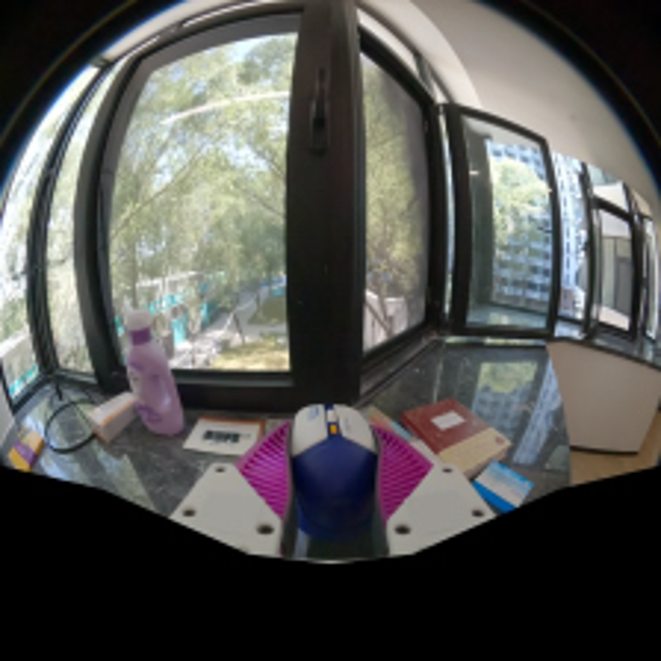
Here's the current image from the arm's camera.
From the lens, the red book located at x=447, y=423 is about 47.1 cm away.
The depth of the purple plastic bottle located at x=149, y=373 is 40.8 cm.
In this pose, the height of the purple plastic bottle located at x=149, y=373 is 25.5 cm.
